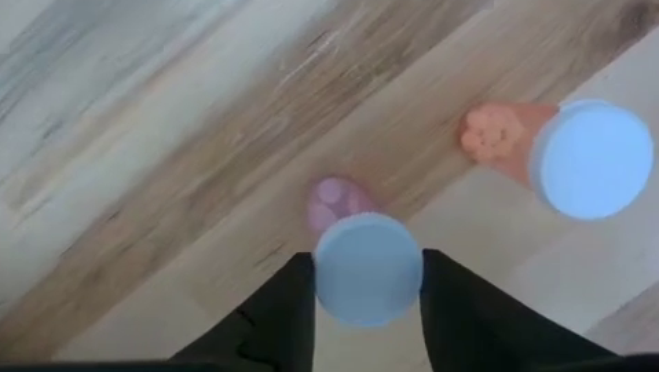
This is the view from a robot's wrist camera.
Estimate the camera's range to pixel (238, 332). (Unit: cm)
About 6.6cm from the camera.
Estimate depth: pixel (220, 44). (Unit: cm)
Its depth is about 14.6cm.
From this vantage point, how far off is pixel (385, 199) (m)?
Maybe 0.163m.
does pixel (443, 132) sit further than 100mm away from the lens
yes
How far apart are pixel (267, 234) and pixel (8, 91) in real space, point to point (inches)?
About 3.9in, straight-line.
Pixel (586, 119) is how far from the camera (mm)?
98mm from the camera.
